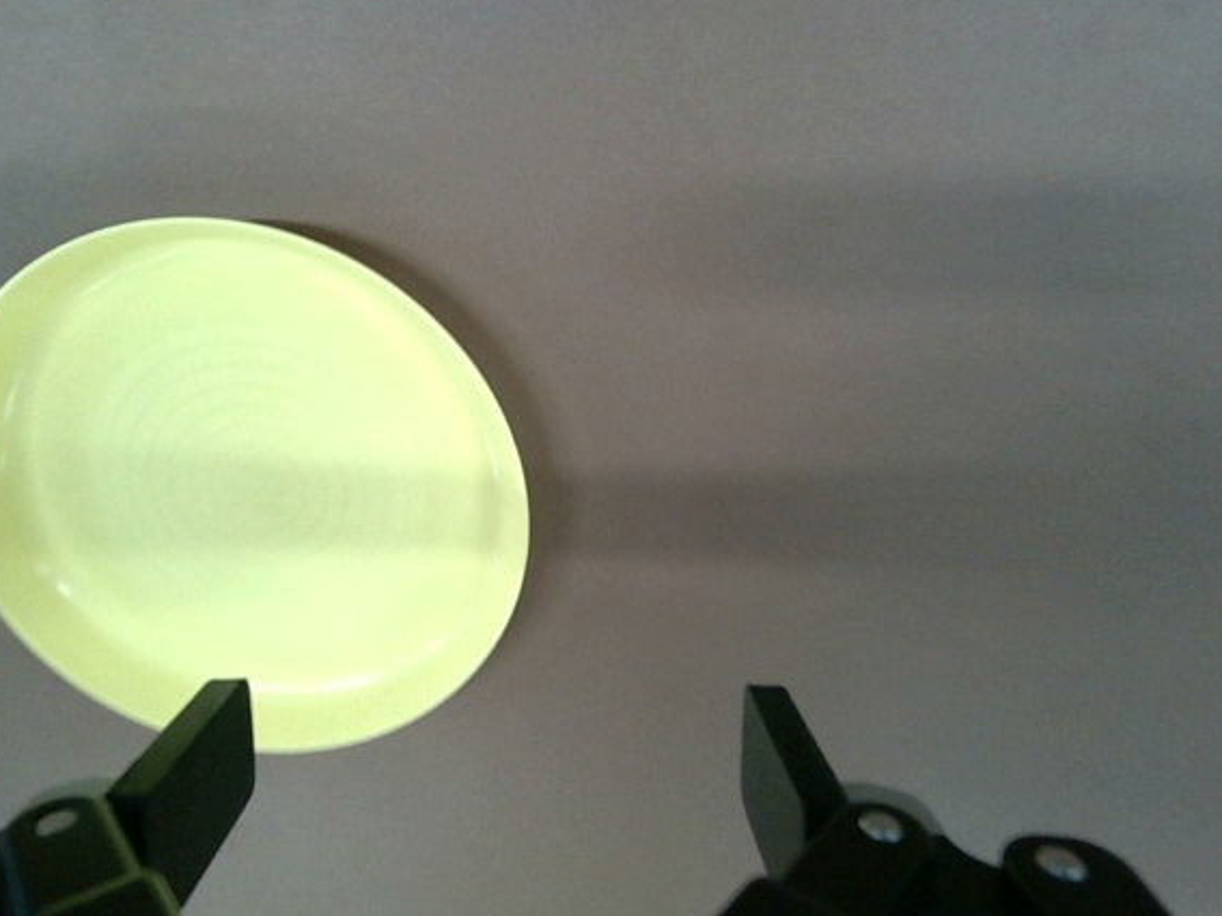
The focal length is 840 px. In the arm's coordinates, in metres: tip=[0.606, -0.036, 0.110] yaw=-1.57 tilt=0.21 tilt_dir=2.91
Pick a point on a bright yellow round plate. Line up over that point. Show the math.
Bright yellow round plate: pixel (227, 464)
Going straight down, the gripper lands at: (541, 477)
Error right in the picture ≈ -0.102 m
Error up in the picture ≈ 0.004 m
Picture right, in the arm's axes = (cos(yaw), sin(yaw)) = (cos(-1.57), sin(-1.57)) = (0.001, -1.000)
Picture up, in the arm's axes = (-sin(yaw), cos(yaw)) = (1.000, 0.001)
Move = error right × picture right + error up × picture up = -0.102 × (0.001, -1.000) + 0.004 × (1.000, 0.001) = (0.004, 0.102) m
Goal = tip + move = (0.606, -0.036) + (0.004, 0.102) = (0.610, 0.066) m
Length of the move = √(0.004² + 0.102²) = 0.102 m
Lined up before moving (within 0.02 m)? 0.102 ≥ 0.02, so no
